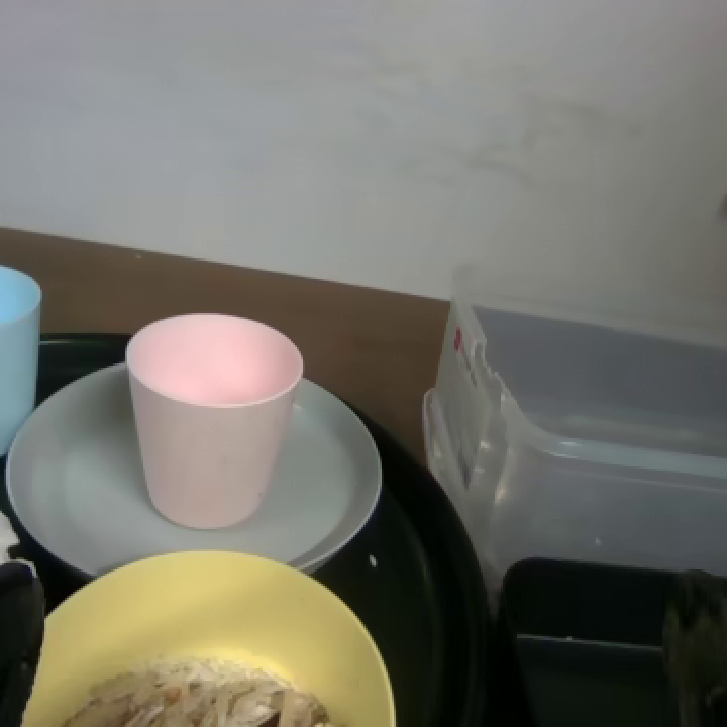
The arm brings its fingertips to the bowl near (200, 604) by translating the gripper 5.8 centimeters to the left, 11.8 centimeters down and 11.7 centimeters forward.
